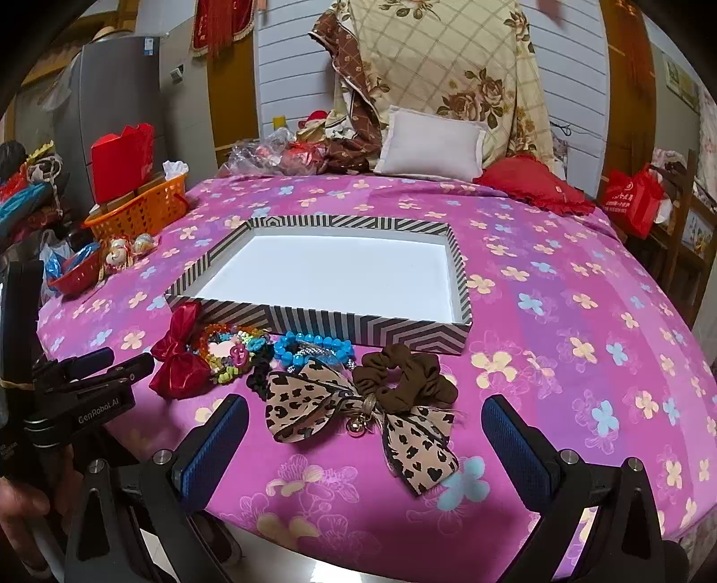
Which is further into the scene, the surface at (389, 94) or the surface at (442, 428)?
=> the surface at (389, 94)
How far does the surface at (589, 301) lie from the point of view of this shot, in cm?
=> 29.9 cm
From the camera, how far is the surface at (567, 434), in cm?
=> 16.6 cm
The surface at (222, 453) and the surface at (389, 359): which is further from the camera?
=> the surface at (389, 359)
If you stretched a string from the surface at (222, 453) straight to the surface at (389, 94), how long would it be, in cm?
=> 131.3 cm
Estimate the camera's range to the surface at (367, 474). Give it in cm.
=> 16.3 cm
